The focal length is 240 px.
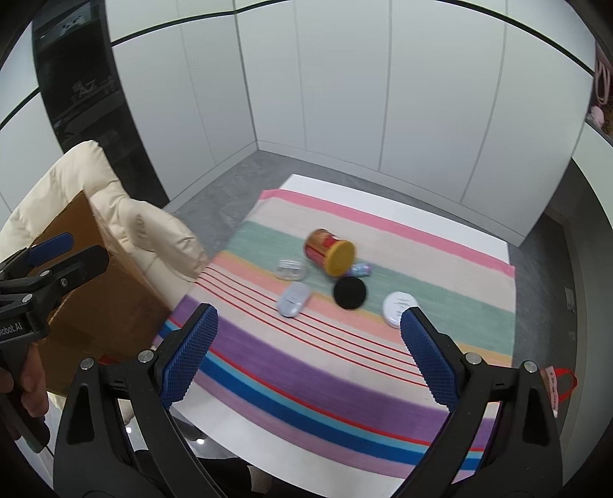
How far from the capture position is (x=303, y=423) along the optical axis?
0.234m

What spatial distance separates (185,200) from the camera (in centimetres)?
127.2

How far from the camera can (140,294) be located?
0.290 meters

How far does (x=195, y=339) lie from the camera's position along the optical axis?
0.084m

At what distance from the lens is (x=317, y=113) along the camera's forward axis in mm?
1143

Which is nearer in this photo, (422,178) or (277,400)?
(277,400)

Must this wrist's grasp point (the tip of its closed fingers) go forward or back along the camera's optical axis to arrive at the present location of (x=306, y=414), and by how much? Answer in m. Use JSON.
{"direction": "forward", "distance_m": 0.113}

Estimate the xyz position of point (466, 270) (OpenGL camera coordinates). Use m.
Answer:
(0.290, -0.052, -0.359)

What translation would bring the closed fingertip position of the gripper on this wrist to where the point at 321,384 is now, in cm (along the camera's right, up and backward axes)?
(1.7, -15.1, -13.9)

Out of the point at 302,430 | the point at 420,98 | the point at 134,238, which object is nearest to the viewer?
the point at 302,430

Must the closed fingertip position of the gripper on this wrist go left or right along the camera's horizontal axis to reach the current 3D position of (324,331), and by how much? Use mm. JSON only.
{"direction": "right", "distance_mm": 23}

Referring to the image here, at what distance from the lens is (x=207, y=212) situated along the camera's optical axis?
1.210m

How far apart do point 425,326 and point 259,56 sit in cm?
147.3

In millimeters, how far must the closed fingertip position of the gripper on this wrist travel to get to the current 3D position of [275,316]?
226

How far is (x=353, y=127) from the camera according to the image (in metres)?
1.089

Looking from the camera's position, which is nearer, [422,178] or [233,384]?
[233,384]

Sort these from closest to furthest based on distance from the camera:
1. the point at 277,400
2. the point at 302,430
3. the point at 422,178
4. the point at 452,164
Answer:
the point at 302,430 → the point at 277,400 → the point at 452,164 → the point at 422,178

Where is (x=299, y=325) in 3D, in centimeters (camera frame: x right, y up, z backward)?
(-1.2, -12.1, -32.6)

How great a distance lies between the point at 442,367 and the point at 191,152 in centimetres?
141.8

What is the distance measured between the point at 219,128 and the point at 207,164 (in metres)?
0.230

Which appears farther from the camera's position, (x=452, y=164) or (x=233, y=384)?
(x=452, y=164)

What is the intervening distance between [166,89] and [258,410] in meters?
1.297

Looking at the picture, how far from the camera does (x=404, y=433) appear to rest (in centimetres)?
20.9

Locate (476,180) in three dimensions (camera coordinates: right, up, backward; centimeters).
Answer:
(78.7, 28.9, -86.9)

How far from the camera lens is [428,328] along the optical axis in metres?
0.086

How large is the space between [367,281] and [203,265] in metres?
0.300

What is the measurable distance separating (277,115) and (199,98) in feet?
1.622
